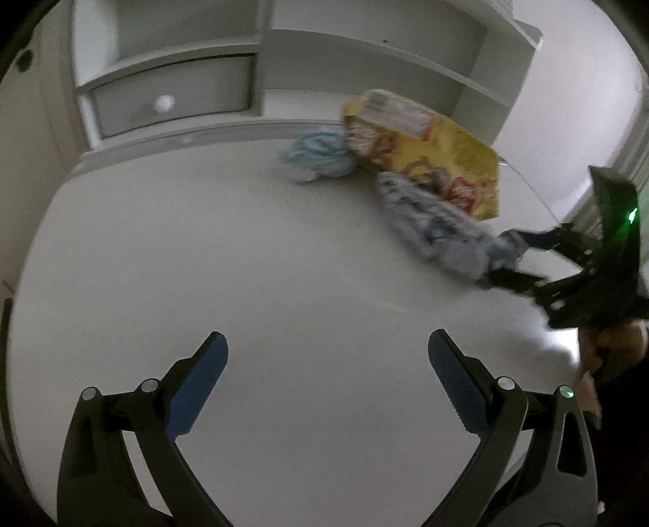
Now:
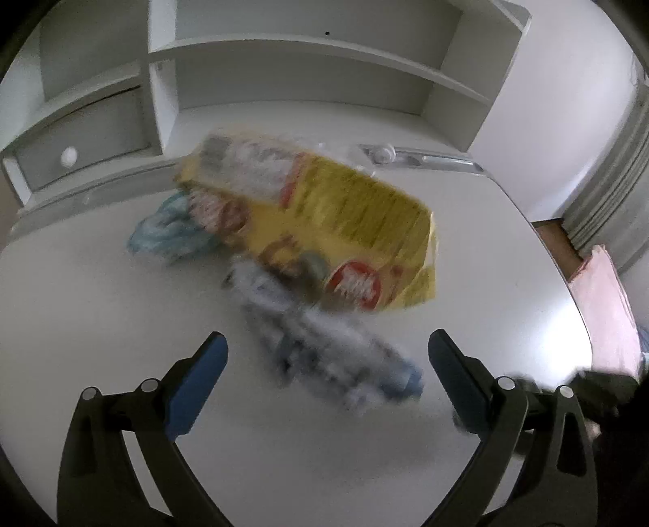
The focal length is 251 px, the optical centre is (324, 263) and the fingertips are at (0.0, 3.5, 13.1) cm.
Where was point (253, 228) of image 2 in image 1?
[399, 153]
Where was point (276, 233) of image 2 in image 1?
[417, 156]
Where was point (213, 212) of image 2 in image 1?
[368, 140]
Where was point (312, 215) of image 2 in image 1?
[441, 146]
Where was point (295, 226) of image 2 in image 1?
[430, 151]
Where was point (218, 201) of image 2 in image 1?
[373, 133]
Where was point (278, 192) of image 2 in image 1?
[421, 131]
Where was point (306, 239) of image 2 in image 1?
[436, 160]
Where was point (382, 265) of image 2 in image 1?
[476, 181]
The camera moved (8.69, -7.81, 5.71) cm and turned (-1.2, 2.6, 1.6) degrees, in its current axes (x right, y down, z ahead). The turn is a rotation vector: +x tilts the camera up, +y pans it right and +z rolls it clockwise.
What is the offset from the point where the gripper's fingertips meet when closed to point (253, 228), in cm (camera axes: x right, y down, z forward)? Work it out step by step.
Same point in image 1: (399, 153)
Lens distortion: too large to triangulate
Depth by eye ≈ 12.2 cm
Right of the camera ≈ -3.6 cm
Down from the camera ≈ -1.8 cm
Offset = (right, down, depth) − fingertips = (-3.6, -1.8, 12.2) − (0.0, 3.5, 13.1) = (-3.6, -5.3, -0.9) cm
Between the fingers? no
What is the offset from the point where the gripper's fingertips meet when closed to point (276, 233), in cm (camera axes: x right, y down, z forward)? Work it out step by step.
Same point in image 1: (417, 156)
Lens distortion: too large to triangulate
Depth by eye ≈ 12.1 cm
Right of the camera = (x − centre x) × depth / focal length = (276 − 324) × 12.1 / 251 = -2.3 cm
Down from the camera = (y − centre y) × depth / focal length = (233 − 263) × 12.1 / 251 = -1.4 cm
Offset = (right, down, depth) − fingertips = (-2.3, -1.4, 12.1) − (0.0, 3.5, 13.1) = (-2.3, -4.9, -1.0) cm
Between the fingers? no
